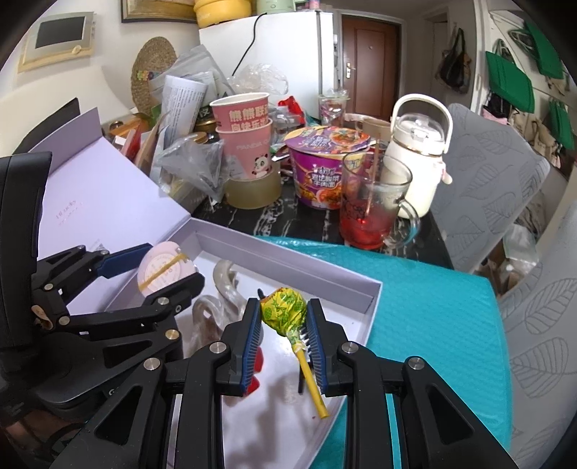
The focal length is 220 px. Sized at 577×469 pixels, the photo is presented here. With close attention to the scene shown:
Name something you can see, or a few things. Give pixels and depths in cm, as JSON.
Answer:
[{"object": "yellow lollipop", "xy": [283, 310], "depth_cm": 10.9}]

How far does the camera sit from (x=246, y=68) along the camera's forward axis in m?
0.419

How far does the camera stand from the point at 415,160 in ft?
0.815

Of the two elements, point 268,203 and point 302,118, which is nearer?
point 268,203

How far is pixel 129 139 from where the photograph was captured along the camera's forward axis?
10.59 inches

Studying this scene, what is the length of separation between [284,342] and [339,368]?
134mm

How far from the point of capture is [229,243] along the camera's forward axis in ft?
0.782

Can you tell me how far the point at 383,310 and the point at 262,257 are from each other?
0.455ft

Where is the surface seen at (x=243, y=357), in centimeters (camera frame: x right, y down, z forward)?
(-1.5, 4.1, 7.4)

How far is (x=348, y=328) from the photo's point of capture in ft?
0.650

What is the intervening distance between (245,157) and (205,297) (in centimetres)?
20.9

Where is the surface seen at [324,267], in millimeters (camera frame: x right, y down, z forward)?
(36, 19, 193)

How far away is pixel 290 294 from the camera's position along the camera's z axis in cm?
11.6

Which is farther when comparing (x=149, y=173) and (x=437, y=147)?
(x=149, y=173)

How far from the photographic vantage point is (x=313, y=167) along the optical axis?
29.3cm

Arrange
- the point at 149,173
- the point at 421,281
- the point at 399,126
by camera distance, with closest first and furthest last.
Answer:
the point at 421,281 < the point at 399,126 < the point at 149,173

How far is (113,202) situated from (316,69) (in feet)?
2.520

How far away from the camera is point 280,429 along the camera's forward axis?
138mm
